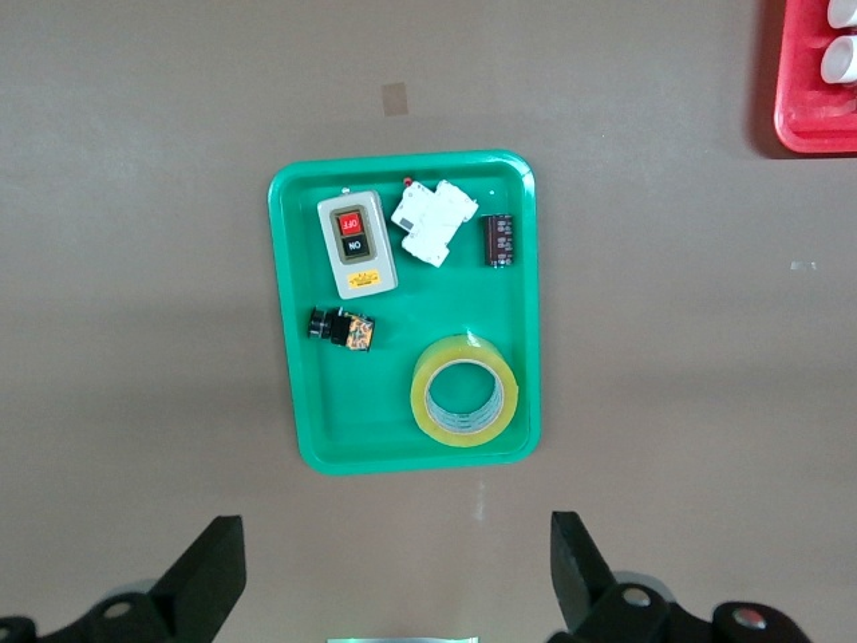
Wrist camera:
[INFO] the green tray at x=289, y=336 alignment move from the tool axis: left: 137 mm, up: 20 mm
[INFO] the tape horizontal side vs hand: right
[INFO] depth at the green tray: 534 mm
